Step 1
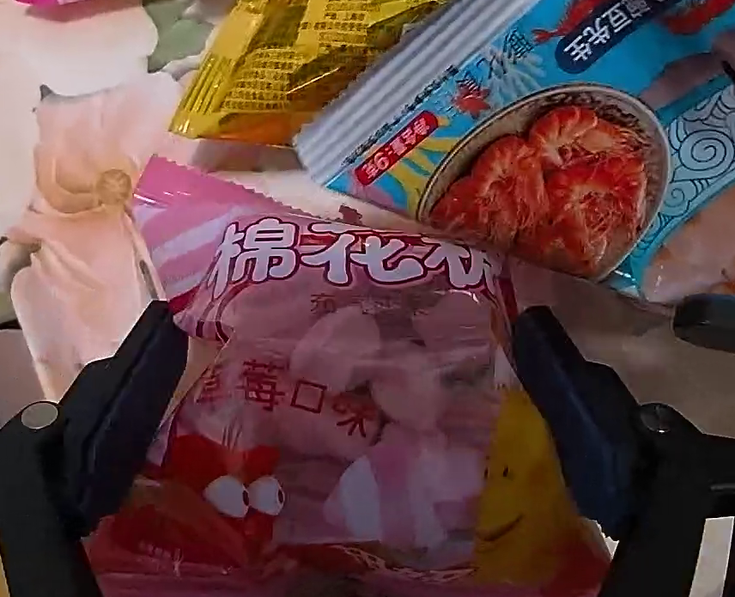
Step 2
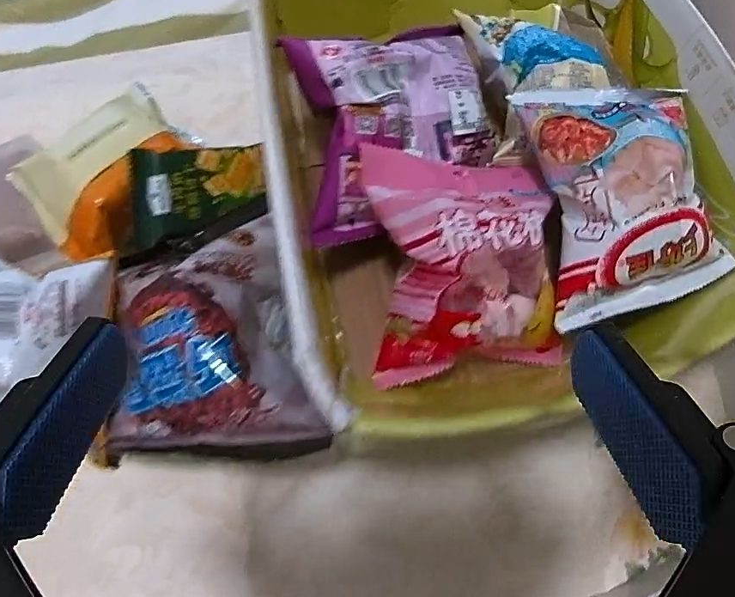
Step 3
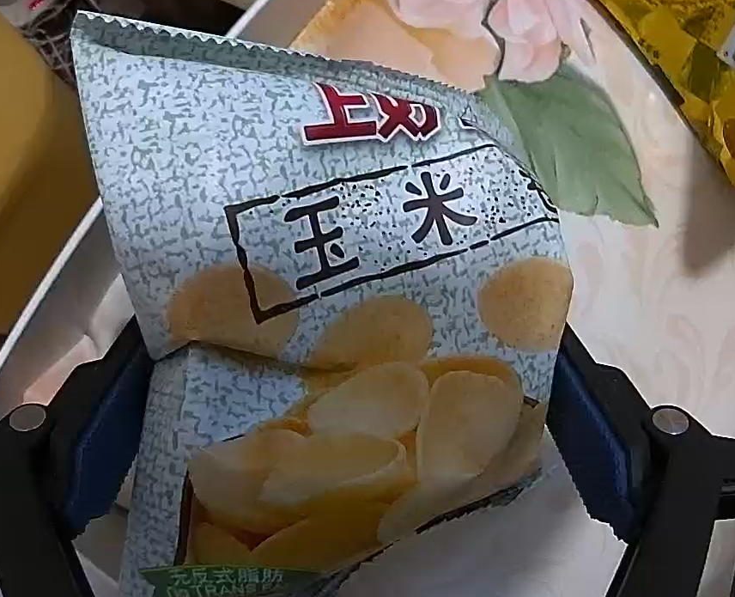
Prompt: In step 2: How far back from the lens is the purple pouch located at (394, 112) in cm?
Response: 25.4

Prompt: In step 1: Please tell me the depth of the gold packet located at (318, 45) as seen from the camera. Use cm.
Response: 11.3

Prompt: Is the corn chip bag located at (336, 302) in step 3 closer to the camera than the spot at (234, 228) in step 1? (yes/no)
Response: Yes

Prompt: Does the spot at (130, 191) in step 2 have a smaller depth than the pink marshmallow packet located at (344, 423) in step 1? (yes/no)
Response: No

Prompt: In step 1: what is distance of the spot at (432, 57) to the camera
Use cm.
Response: 7.2

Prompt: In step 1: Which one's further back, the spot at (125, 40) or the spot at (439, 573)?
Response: spot at (125, 40)

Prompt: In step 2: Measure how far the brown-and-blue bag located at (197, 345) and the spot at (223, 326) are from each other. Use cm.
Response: 1.5

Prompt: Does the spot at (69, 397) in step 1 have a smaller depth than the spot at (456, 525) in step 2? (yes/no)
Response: Yes

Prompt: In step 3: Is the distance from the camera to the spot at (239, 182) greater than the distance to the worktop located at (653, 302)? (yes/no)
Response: No

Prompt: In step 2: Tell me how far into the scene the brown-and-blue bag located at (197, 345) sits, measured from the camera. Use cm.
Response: 20.9

